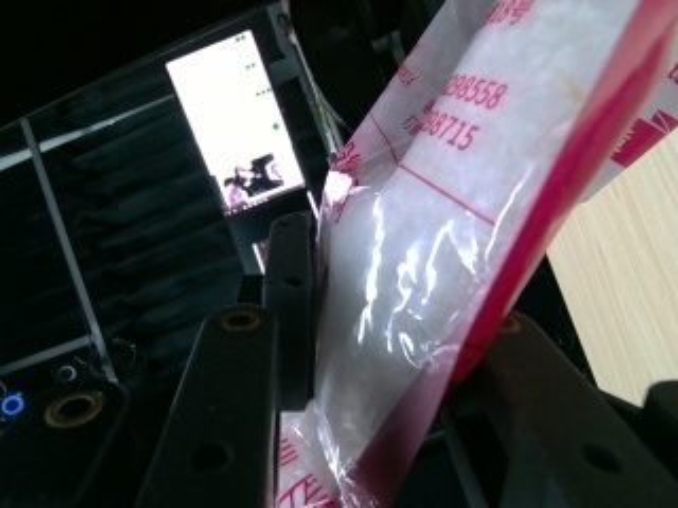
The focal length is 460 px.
> I'm checking: the surface at (62, 136) further than 1 m from the camera? Write 1 for yes and 0 for no.
1
> Depth estimate for the surface at (388, 420), please. In metres, please.
0.07 m
> Find the depth of the surface at (274, 66). In metres, please.
1.99 m
> Can you measure the surface at (138, 257) to the surface at (274, 66) in metres?
1.35 m
> How far into the scene is the surface at (138, 257), counting from the camera in metres?
2.59 m
> Say how far the surface at (388, 420) is from the surface at (62, 136). In metres, please.
3.17 m
> What's the range from the camera to the surface at (248, 246) in metres?
1.99 m
